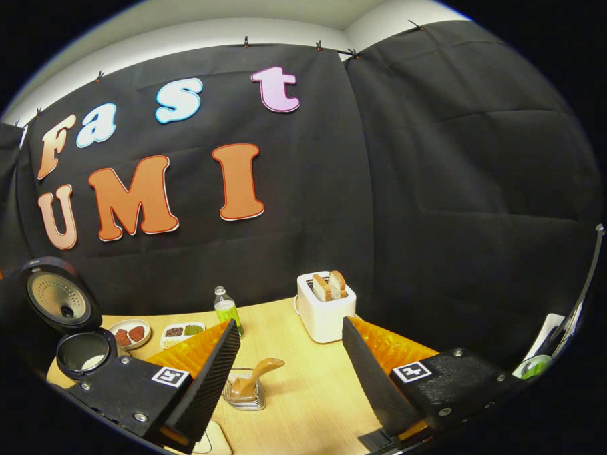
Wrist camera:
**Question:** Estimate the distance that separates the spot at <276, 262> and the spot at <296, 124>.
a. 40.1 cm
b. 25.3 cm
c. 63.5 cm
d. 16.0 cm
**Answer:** c.

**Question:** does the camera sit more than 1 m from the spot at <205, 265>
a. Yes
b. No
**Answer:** b.

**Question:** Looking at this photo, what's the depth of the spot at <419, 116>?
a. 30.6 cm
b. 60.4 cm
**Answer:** b.

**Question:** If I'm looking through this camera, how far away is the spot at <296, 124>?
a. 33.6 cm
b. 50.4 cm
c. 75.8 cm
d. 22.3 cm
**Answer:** c.

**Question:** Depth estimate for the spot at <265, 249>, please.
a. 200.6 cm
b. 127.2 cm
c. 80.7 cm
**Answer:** c.

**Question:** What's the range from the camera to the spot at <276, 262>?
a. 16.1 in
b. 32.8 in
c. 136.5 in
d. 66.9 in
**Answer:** b.

